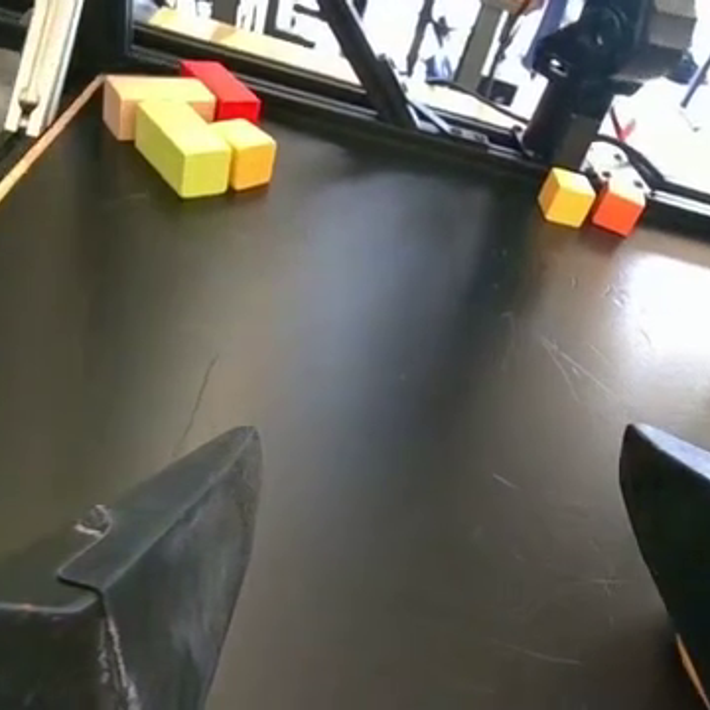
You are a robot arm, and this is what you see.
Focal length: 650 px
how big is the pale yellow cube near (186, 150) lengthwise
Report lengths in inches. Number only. 2.8
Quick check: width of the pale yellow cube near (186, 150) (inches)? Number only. 1.6
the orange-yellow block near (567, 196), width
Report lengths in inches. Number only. 1.5
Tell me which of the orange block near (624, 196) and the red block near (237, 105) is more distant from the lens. orange block
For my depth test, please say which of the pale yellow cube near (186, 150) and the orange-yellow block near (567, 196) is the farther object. orange-yellow block
